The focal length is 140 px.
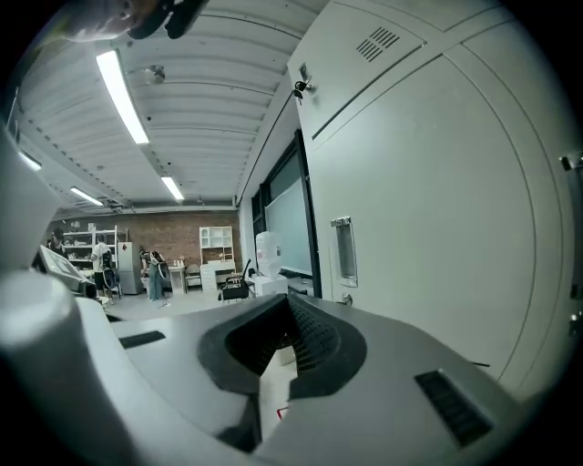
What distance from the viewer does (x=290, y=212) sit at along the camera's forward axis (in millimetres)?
2079

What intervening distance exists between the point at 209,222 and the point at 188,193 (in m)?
1.133

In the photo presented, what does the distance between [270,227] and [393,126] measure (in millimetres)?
2857

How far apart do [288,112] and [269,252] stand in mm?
1618

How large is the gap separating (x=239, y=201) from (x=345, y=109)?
14.434ft

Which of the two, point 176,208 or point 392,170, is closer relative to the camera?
point 392,170

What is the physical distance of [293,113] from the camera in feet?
4.388

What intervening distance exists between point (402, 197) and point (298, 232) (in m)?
1.754

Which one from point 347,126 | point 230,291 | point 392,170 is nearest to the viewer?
point 392,170

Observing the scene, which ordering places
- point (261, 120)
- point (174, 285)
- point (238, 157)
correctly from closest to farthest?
1. point (261, 120)
2. point (238, 157)
3. point (174, 285)

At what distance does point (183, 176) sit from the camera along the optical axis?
2580 millimetres

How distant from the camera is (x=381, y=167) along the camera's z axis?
14.4 centimetres

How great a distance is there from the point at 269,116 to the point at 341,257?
6.752 feet

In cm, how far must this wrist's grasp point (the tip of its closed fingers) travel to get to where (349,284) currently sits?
14.0

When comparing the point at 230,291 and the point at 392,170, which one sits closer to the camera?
the point at 392,170

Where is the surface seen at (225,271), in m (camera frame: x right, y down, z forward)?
(-1.922, 1.334, 3.889)

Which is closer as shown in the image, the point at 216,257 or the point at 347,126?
the point at 347,126

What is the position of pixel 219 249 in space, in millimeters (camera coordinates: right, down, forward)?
(-2187, 697, 4110)

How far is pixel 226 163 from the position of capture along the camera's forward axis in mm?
2542

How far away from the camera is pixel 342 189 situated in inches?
8.07

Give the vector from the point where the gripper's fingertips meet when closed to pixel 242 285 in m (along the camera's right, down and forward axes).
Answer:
(-0.783, 0.939, 2.110)

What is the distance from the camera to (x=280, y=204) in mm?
2420

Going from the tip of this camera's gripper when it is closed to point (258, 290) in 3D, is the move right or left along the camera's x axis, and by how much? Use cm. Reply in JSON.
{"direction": "left", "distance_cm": 31.4}

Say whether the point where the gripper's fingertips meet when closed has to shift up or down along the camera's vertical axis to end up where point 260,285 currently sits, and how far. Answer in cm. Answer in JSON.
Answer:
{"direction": "down", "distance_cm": 50.2}

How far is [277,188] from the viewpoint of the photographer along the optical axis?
8.631 ft

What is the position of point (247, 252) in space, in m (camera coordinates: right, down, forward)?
(-1.136, 0.678, 3.683)

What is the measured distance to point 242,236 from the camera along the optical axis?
3.942m
